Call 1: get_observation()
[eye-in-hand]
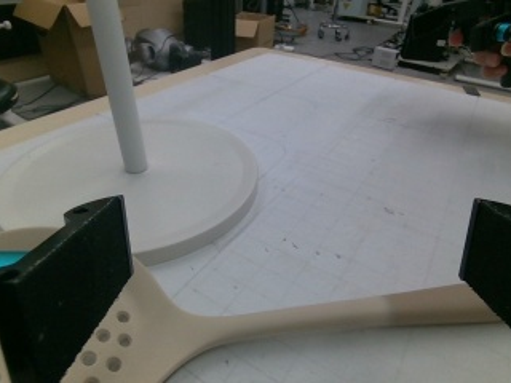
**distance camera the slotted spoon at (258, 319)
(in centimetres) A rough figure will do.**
18 cm

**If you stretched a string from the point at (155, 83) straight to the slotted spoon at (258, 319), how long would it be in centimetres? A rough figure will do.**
42 cm

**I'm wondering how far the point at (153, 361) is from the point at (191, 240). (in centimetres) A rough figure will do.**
8 cm

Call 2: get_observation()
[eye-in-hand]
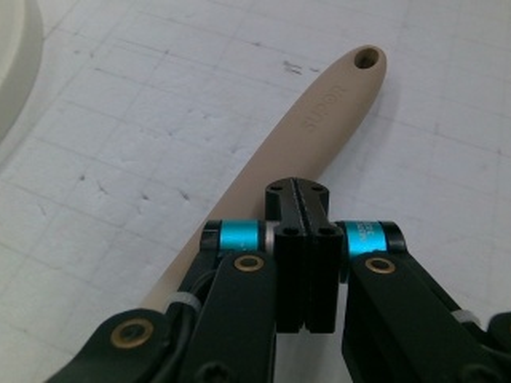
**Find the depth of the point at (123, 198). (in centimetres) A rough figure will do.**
12 cm

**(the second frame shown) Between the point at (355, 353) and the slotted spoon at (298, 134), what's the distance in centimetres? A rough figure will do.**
6 cm

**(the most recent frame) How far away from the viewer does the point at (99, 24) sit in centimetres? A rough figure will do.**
16 cm

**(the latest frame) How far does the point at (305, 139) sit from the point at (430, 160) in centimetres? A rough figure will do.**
6 cm

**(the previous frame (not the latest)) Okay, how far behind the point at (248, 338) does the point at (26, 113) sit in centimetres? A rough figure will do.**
167 cm

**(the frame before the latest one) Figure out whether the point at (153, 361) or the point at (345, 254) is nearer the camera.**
The point at (153, 361)

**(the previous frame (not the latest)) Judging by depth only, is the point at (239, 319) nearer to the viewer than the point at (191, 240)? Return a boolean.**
True

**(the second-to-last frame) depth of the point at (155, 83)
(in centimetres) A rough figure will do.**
51 cm

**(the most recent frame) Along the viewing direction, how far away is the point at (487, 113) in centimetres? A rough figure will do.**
14 cm

